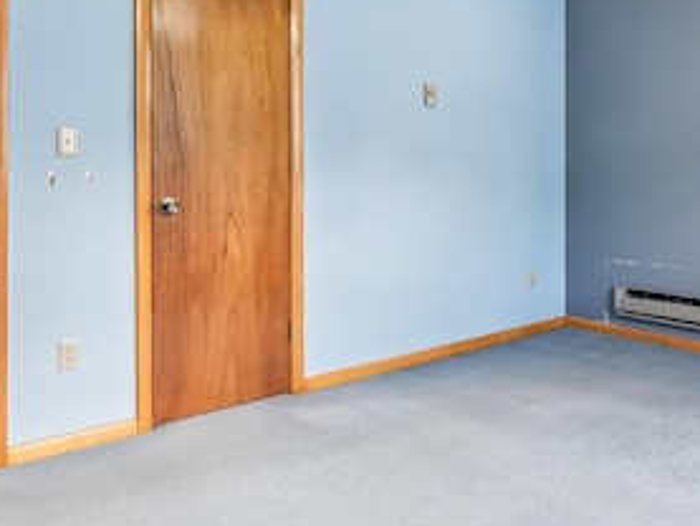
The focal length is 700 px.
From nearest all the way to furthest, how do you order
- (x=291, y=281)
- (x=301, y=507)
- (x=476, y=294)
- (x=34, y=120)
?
(x=301, y=507), (x=34, y=120), (x=291, y=281), (x=476, y=294)

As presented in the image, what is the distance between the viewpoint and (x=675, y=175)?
3984 mm

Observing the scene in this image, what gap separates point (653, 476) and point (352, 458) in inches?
44.9

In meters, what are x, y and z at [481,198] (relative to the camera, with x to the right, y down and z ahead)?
(0.84, -0.41, 4.37)

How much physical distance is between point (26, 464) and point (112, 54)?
5.30 ft

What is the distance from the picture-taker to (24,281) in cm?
312

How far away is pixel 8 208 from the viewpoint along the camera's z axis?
306cm

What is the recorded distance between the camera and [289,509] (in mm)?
2513

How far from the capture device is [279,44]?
139 inches

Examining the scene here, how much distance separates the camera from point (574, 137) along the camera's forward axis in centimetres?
465

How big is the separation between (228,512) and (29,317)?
1.18 m

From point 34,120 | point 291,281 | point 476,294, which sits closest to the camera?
point 34,120

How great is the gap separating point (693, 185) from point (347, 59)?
217 cm

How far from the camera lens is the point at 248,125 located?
3506 mm

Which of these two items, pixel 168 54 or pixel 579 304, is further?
pixel 579 304

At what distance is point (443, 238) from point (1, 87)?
2.27m

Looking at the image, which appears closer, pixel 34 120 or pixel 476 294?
pixel 34 120

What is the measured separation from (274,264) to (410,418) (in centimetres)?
102

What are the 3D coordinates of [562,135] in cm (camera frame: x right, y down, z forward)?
(150, -90, 471)

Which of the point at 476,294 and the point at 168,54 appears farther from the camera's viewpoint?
the point at 476,294

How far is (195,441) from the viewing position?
3.23 m

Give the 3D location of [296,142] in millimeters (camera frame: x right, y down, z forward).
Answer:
(-232, -609, 3625)

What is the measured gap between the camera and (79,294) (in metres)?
3.22
